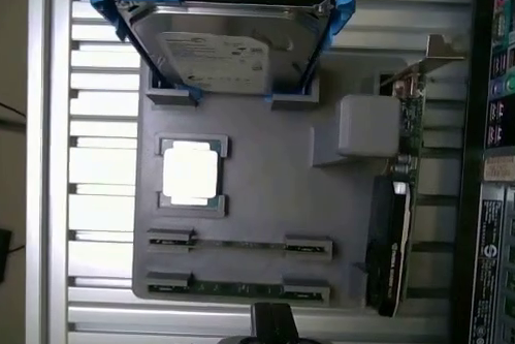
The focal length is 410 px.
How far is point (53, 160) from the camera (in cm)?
34.2
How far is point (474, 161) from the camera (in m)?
0.32
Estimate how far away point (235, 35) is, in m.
0.21
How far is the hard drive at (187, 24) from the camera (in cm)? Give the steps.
Real span ≈ 11.2 cm
Endpoints: (107, 20), (336, 33)
Apparent span = √((336 − 107)² + (33 − 20)²) = 229 px
Distance = focal length × real span ÷ apparent span = 410 × 11.2 ÷ 229 = 20.1 cm
